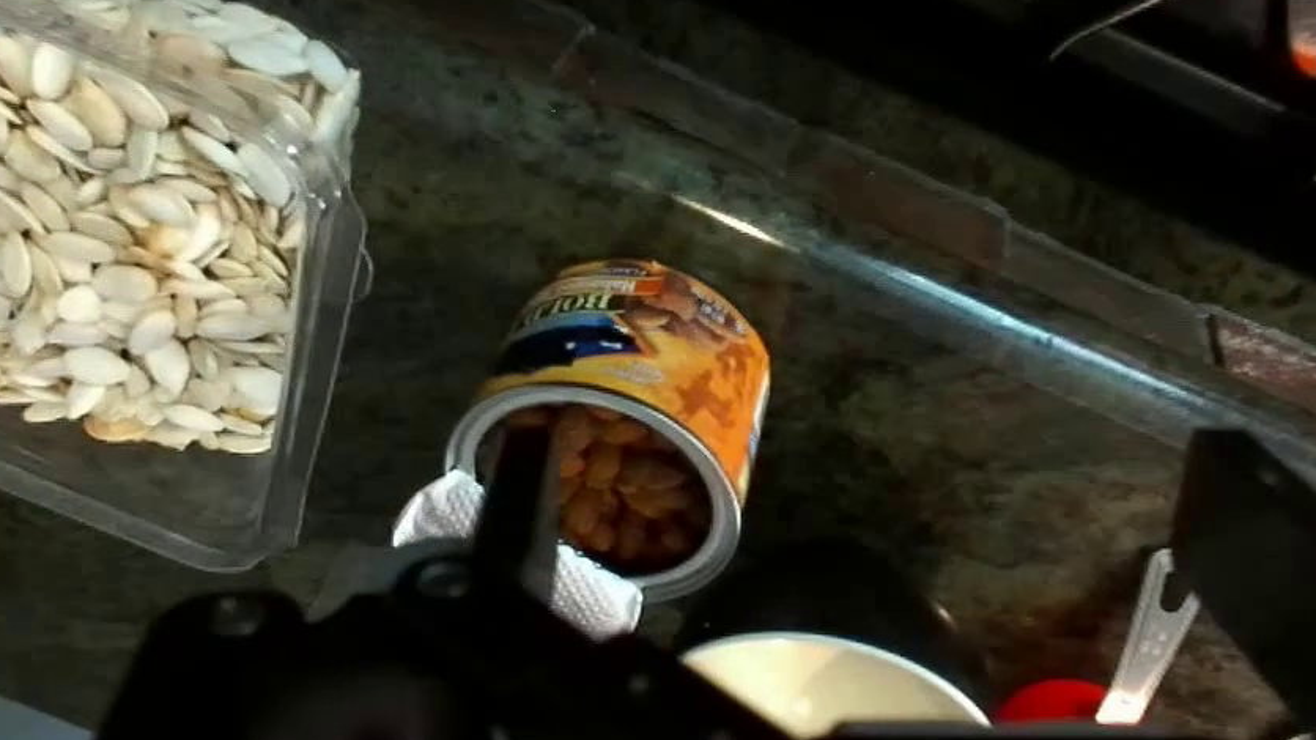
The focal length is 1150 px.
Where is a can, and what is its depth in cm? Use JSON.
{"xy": [632, 342], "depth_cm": 31.4}
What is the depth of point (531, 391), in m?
0.306
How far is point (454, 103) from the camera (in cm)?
33.2
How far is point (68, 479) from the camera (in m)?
0.377
